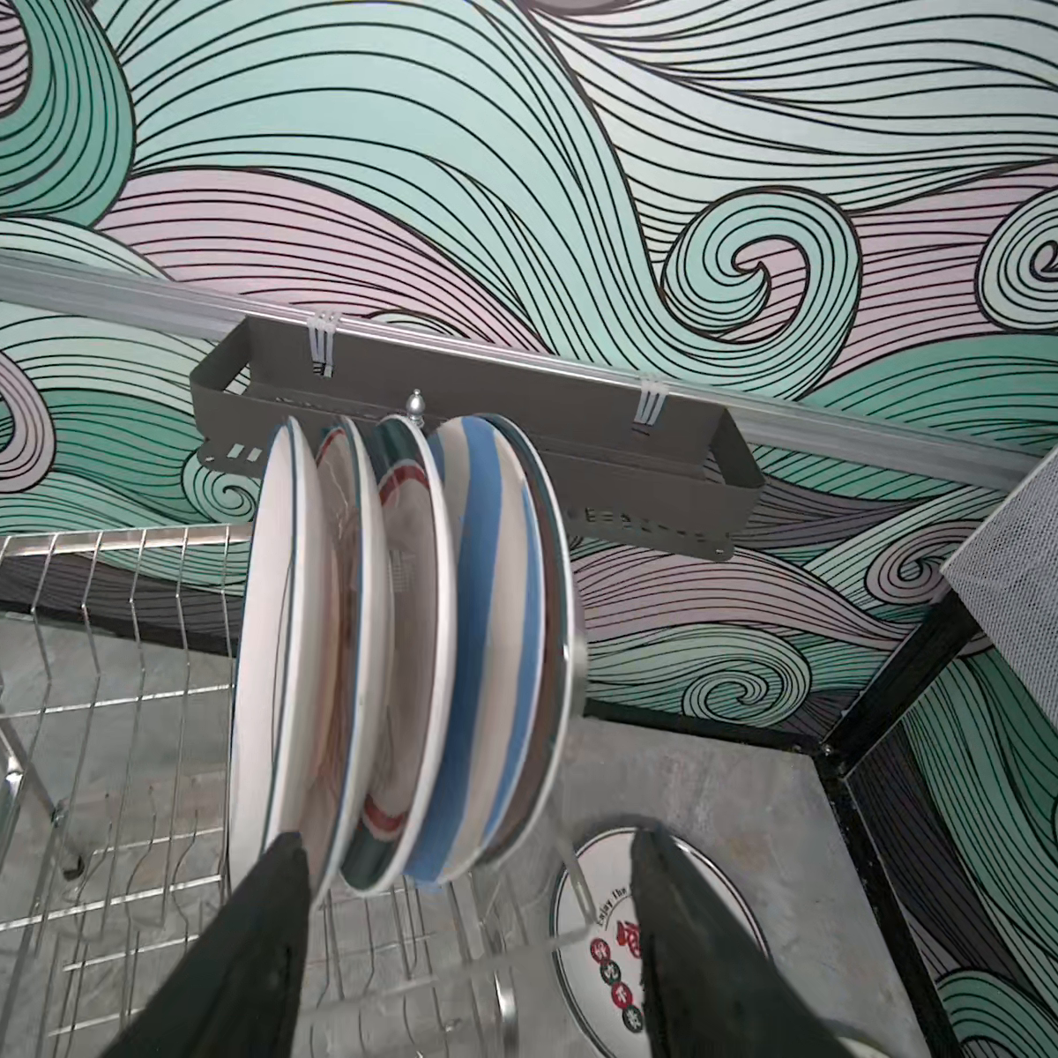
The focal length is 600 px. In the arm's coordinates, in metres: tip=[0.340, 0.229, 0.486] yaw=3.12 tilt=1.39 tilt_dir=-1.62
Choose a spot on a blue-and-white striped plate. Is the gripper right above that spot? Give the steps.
Blue-and-white striped plate: at (487, 497)
Going straight down, the gripper lands: below the picture
Gap right in the picture ≈ 0.017 m
Gap up in the picture ≈ 0.162 m
Picture right, in the arm's axes = (cos(yaw), sin(yaw)) = (cos(3.12), sin(3.12)) = (-1.000, 0.022)
Picture up, in the arm's axes = (-sin(yaw), cos(yaw)) = (-0.022, -1.000)
Move = gap right × picture right + gap up × picture up = 0.017 × (-1.000, 0.022) + 0.162 × (-0.022, -1.000) = (-0.021, -0.162) m
New position = tip + move = (0.340, 0.229) + (-0.021, -0.162) = (0.319, 0.067) m
Distance to move = √((-0.021)² + (-0.162)²) = 0.163 m
Lined up (within 0.02 m)? 0.163 ≥ 0.02, so no
